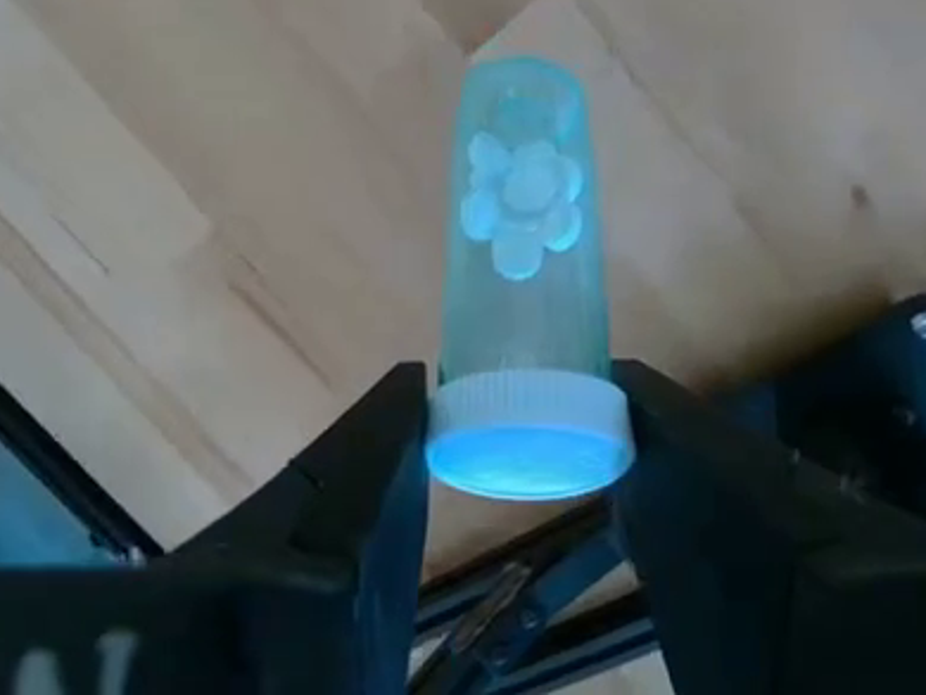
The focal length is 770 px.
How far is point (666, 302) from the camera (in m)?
0.304
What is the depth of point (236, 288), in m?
0.361
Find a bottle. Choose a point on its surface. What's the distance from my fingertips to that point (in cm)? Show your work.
Where the fingertips would meet: pixel (530, 396), depth: about 10.9 cm
Bottle: pixel (533, 442), depth: about 8.7 cm
Ahead = object depth - fingertip depth = 8.7 - 10.9 = -2.2 cm
Right of the fingertips: about -0.2 cm
Down from the fingertips: about 0.1 cm
Straight-line distance = sqrt(ahead^2 + right^2 + down^2) = sqrt((-2.2)^2 + (-0.2)^2 + 0.1^2) = 2.2 cm
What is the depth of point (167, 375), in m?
0.396
